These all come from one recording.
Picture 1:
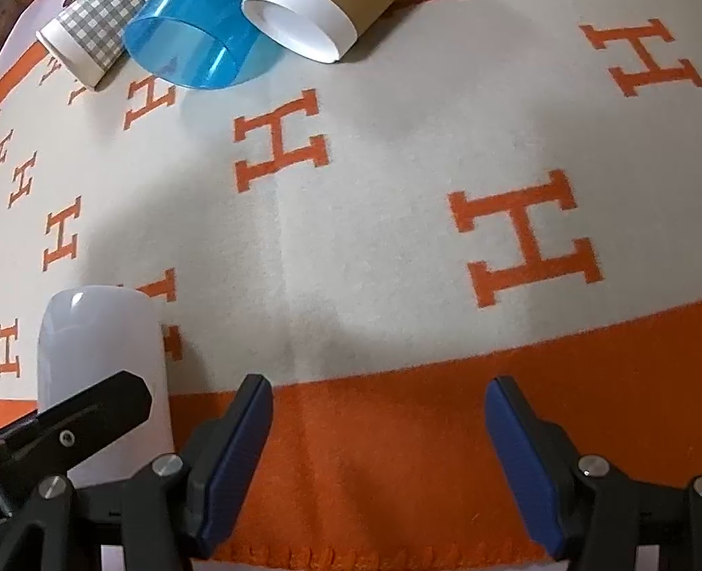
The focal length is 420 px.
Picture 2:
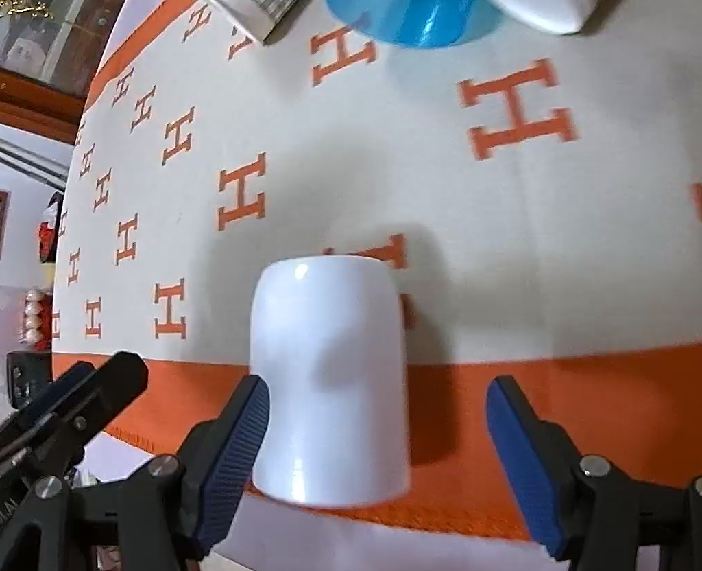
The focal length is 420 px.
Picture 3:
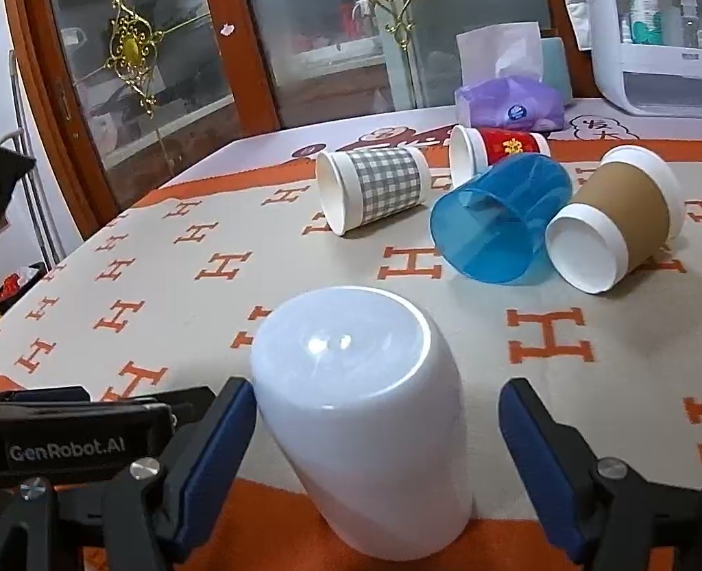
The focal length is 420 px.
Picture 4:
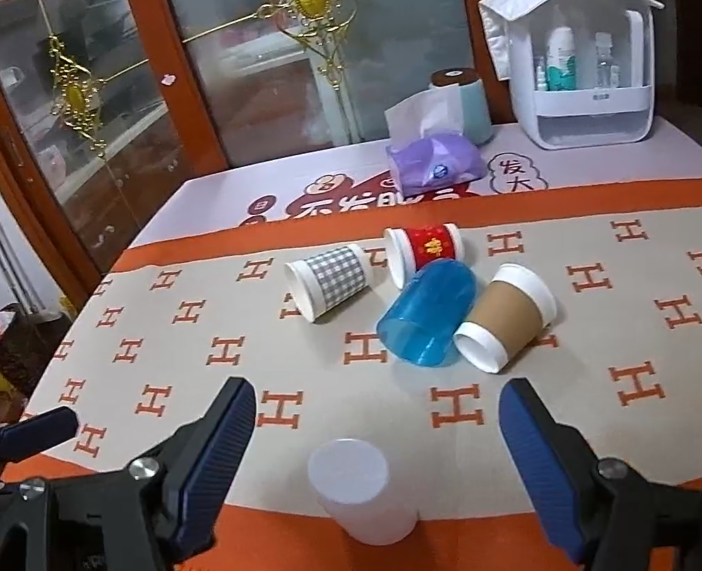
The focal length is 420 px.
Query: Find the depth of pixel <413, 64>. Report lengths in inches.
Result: 30.2
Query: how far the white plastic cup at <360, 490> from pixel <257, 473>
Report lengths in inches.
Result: 6.2
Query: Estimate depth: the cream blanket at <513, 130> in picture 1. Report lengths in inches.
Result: 5.7
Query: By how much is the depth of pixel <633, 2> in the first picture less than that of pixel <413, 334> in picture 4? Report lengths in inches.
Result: 9.6
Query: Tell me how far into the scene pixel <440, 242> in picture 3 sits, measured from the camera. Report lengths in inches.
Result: 10.6
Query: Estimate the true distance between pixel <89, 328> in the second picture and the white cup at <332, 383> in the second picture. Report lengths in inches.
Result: 14.8
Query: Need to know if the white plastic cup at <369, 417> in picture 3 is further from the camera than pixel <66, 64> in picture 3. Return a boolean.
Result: False
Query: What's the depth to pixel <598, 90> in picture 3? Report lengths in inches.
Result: 24.0
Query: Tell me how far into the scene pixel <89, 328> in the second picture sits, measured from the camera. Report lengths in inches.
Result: 15.5
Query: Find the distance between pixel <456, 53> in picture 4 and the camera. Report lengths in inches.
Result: 29.0
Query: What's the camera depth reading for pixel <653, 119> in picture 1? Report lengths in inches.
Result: 4.9
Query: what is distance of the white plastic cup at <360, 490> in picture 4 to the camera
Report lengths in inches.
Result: 9.2
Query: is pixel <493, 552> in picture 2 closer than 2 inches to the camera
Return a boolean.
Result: False
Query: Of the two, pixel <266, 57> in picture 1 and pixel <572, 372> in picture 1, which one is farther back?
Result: pixel <266, 57> in picture 1
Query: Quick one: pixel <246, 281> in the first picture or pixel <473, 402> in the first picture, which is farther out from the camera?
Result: pixel <246, 281> in the first picture
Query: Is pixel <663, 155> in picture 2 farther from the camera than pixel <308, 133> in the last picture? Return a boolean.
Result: False
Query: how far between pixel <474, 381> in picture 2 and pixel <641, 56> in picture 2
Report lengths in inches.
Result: 6.2
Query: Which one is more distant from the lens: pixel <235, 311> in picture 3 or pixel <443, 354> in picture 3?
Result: pixel <235, 311> in picture 3
